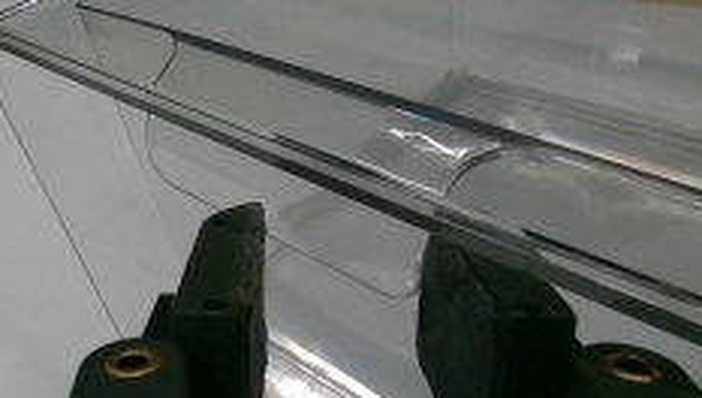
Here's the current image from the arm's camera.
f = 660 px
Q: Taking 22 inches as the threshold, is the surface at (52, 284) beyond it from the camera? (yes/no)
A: no
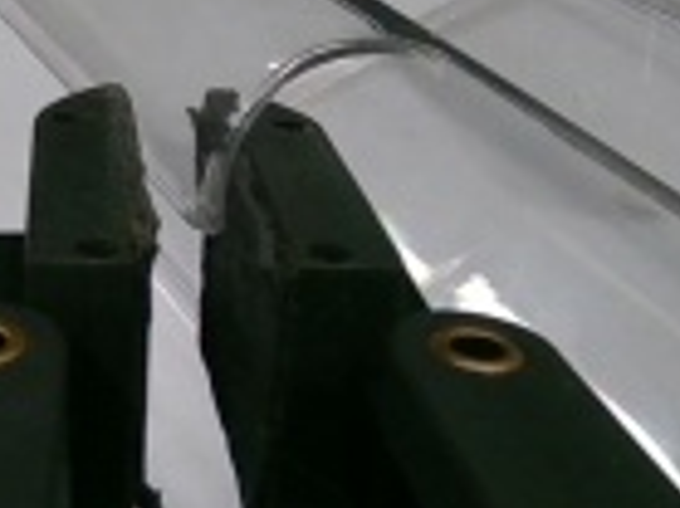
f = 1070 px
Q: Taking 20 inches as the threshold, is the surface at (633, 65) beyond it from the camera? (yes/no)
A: no
